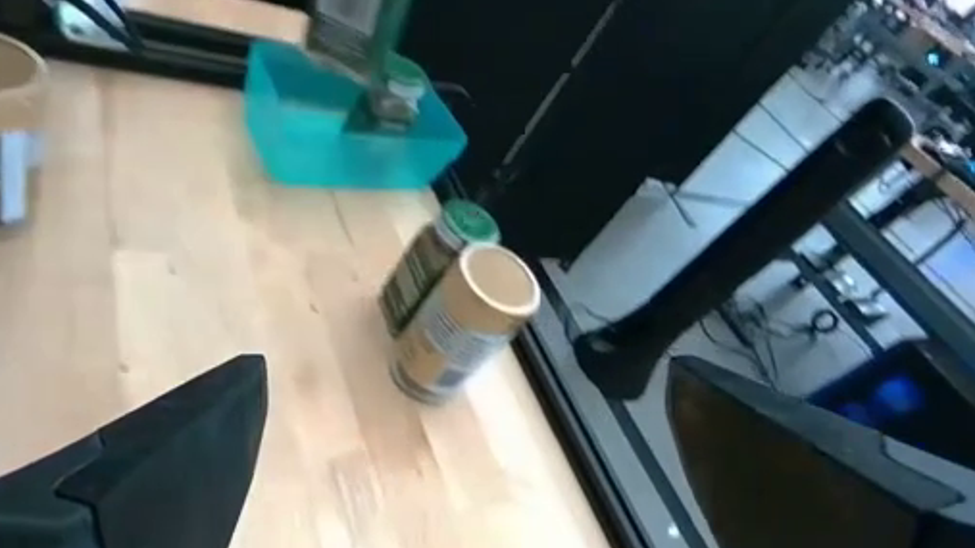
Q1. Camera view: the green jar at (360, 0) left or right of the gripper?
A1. Left

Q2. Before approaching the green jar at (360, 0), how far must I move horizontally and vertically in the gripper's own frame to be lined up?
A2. 34 mm left / 72 mm up

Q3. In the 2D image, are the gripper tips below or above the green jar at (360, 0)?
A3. Below

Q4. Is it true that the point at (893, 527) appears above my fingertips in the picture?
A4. No

